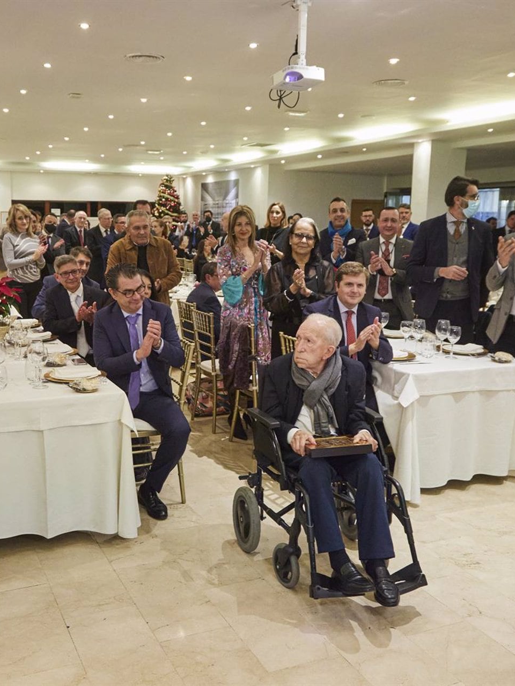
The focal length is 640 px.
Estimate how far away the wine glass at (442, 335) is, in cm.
415.6
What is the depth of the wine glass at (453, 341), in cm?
414.8
